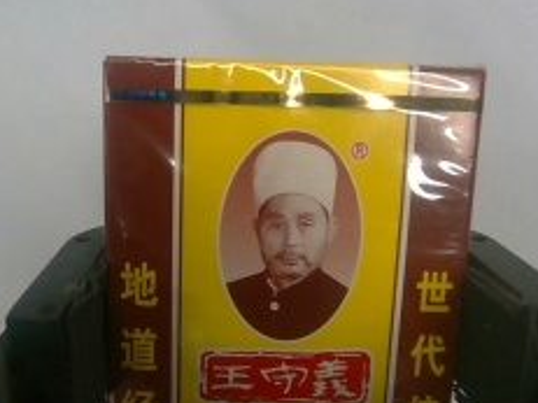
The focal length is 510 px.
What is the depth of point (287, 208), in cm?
7.7
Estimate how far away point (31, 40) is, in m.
0.168
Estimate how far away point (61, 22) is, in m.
0.168
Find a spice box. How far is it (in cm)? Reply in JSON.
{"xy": [294, 301], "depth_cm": 7.9}
